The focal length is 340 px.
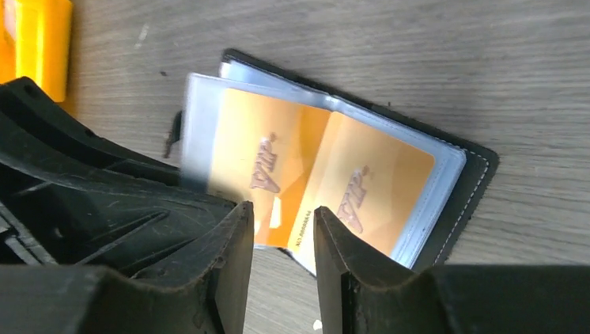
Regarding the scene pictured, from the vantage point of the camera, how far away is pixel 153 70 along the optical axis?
0.259 meters

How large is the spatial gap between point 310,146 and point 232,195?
47mm

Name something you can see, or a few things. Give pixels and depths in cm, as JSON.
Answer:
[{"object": "orange-tan credit card", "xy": [372, 195], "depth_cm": 16.5}]

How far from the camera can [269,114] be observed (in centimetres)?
16.3

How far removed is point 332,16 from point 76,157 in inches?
5.54

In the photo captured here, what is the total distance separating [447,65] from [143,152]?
0.244 m

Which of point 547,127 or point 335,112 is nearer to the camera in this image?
point 547,127

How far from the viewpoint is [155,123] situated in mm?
271

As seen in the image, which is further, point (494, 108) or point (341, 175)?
point (341, 175)

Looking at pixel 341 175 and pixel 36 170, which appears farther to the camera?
pixel 341 175

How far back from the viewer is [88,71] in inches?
12.44

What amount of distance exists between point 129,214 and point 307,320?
13.0 centimetres

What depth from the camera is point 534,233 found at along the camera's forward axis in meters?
0.135

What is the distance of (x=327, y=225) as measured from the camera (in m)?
0.111

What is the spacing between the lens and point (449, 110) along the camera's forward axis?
0.145 metres

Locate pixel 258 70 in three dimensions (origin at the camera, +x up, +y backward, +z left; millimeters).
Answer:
(54, -191, 21)

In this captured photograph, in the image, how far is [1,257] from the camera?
0.137m

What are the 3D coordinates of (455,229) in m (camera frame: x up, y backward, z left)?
(-0.028, -0.151, -0.071)
